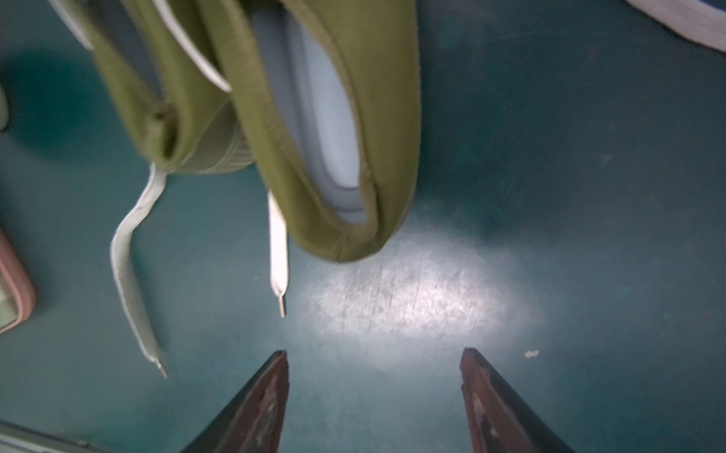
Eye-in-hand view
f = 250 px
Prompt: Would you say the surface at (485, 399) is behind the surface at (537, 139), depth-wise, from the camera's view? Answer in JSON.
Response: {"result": false}

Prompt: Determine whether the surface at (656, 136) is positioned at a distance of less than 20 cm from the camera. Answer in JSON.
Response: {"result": true}

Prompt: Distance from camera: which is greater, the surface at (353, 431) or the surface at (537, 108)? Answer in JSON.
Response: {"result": "surface at (353, 431)"}

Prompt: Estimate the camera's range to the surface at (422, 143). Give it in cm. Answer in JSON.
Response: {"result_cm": 14.5}

